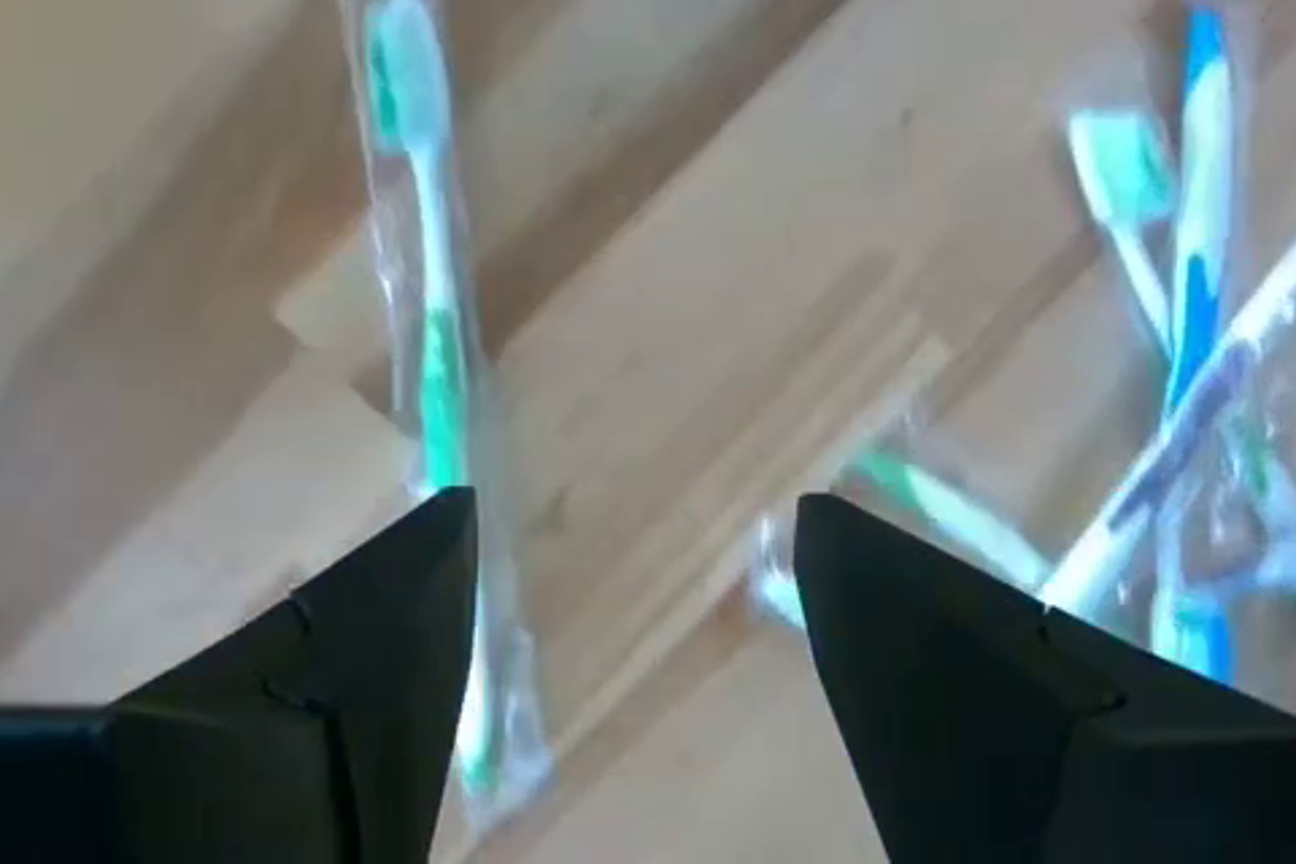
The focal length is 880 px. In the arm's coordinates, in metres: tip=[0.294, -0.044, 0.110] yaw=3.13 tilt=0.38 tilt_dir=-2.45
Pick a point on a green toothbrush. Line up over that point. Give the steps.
Green toothbrush: at (441, 398)
Spot straight below the gripper: (471, 421)
Gap right in the image ≈ -0.007 m
Gap up in the image ≈ 0.006 m
Image right, in the arm's axes = (cos(yaw), sin(yaw)) = (cos(3.13), sin(3.13)) = (-1.000, 0.012)
Image up, in the arm's axes = (-sin(yaw), cos(yaw)) = (-0.012, -1.000)
Move = gap right * image right + gap up * image up = -0.007 * (-1.000, 0.012) + 0.006 * (-0.012, -1.000) = (0.007, -0.006) m
Goal = tip + move = (0.294, -0.044) + (0.007, -0.006) = (0.301, -0.050) m
Distance to move = sqrt(0.007^2 + (-0.006)^2) = 0.009 m
Lined up before moving (within 0.02 m)? 0.009 < 0.02, so yes
